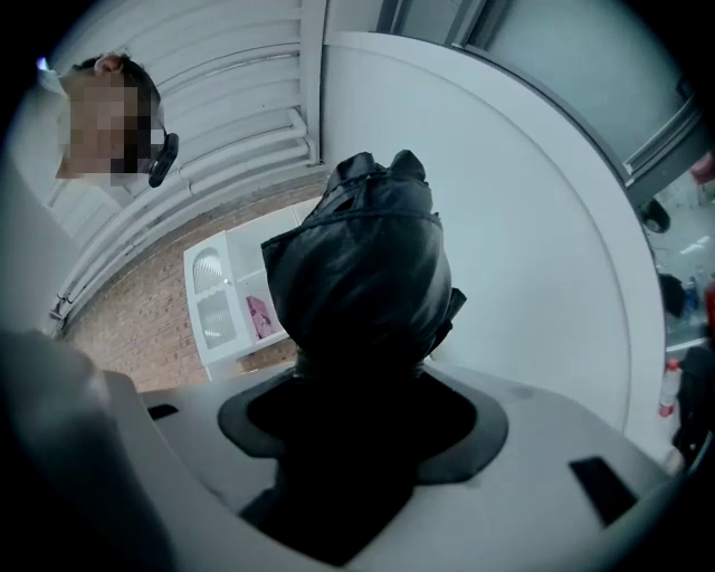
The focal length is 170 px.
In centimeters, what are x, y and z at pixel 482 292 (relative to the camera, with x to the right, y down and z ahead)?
(45.6, 4.3, 53.9)

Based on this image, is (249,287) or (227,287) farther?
(249,287)

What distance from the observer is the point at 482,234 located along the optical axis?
0.46 meters

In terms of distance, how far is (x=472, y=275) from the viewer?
0.56 metres

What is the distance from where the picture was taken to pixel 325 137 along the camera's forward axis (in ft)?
4.08

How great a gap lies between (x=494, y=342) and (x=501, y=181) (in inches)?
22.51

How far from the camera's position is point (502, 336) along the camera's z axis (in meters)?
0.50

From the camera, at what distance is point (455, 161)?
435mm

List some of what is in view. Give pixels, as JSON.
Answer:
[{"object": "umbrella", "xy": [362, 263]}]

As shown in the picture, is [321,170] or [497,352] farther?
[321,170]

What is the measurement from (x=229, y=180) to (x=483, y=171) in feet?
5.52

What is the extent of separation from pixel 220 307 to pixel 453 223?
108.3 cm

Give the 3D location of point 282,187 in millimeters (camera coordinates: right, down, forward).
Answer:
(-708, -867, 1371)

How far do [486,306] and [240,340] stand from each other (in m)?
1.03

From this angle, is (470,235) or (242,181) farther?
(242,181)

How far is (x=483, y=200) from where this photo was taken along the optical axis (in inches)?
16.33

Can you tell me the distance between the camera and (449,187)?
0.50m

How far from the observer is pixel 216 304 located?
684 mm
